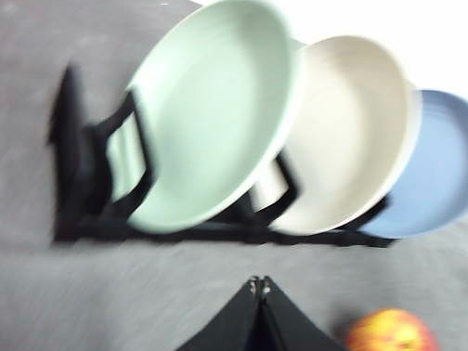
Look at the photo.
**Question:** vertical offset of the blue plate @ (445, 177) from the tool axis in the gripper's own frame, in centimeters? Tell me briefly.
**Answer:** Go 7.0cm down.

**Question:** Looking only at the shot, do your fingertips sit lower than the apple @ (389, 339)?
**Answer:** No.

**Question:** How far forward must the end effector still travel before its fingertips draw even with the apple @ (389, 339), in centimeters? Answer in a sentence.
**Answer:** The forward offset of the apple @ (389, 339) from the gripper's fingertips along the gripper's axis is 17.5cm.

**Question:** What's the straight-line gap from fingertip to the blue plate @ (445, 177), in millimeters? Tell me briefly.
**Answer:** Measured from the fingertips, the blue plate @ (445, 177) is 423mm away.

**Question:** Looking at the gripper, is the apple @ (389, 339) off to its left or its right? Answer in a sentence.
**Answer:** From the hand's current position, the apple @ (389, 339) is to the right.

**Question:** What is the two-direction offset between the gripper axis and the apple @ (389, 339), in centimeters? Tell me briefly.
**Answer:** Shift 10.8cm right and 15.5cm down.

